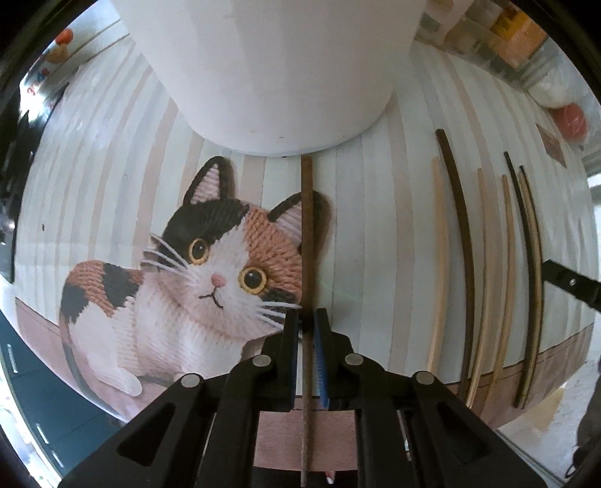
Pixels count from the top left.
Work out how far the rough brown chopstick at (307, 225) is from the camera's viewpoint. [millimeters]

137 mm

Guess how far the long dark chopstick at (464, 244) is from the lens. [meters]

0.132 m

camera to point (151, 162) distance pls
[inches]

5.6 in

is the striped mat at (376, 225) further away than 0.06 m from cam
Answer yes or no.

yes

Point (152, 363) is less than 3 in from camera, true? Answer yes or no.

no

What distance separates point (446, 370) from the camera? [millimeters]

125 mm

